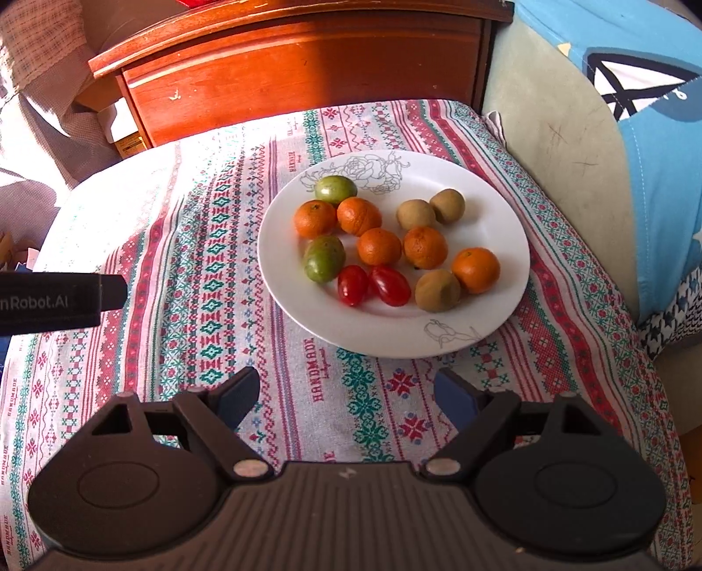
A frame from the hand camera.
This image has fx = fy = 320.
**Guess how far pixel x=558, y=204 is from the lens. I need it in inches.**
approximately 10.3 in

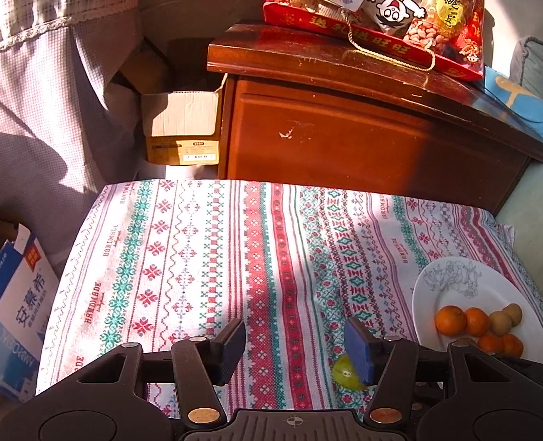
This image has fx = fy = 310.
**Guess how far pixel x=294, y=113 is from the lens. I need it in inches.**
approximately 13.1 in

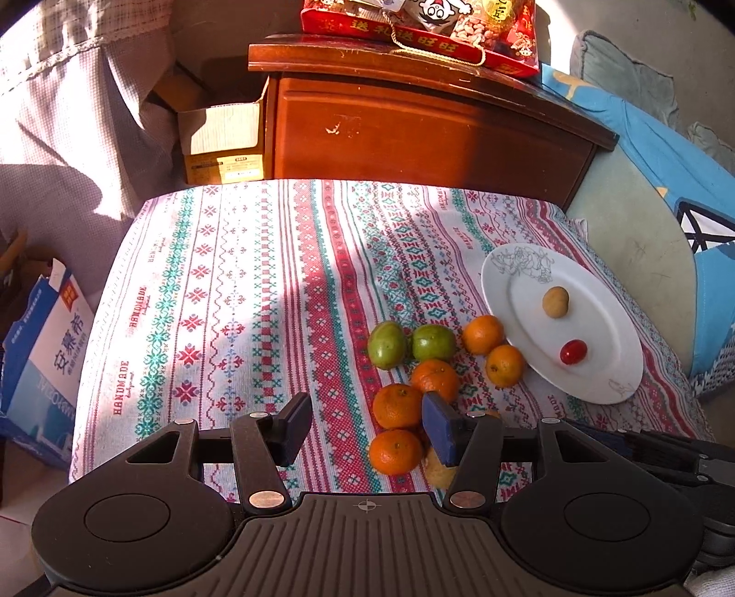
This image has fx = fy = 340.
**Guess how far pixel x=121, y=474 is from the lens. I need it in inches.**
approximately 2.3 in

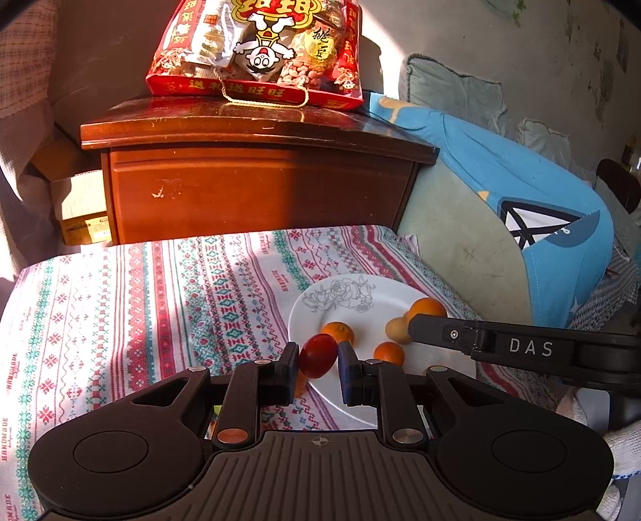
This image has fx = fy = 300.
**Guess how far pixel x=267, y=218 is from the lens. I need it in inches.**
approximately 15.9 in

